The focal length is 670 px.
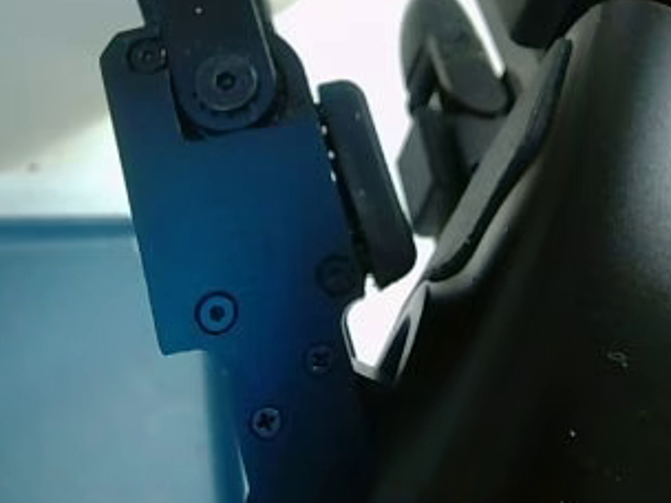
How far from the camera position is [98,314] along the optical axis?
0.895 feet

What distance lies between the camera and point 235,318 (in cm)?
7.6

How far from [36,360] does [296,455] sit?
0.683ft

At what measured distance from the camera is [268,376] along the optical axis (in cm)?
7.5

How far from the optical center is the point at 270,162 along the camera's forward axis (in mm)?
76

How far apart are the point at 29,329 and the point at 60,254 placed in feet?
0.095

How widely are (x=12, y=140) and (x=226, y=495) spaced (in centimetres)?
16.6

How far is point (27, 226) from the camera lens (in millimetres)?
259

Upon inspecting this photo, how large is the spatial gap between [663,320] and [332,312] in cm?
3.4

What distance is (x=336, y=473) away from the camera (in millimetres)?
74

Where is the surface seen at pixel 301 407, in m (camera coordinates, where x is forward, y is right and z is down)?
(0.075, -0.003, 0.016)

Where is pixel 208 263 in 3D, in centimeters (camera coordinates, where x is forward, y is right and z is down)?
(7.6, -1.4, 0.1)

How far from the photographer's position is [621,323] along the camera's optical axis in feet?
0.203

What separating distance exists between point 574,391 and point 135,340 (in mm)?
243

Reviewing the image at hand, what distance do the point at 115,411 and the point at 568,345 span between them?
24.1 centimetres

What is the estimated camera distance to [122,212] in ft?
0.940

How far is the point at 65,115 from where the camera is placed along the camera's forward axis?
0.205 meters

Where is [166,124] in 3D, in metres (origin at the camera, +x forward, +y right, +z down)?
(0.076, -0.019, -0.014)
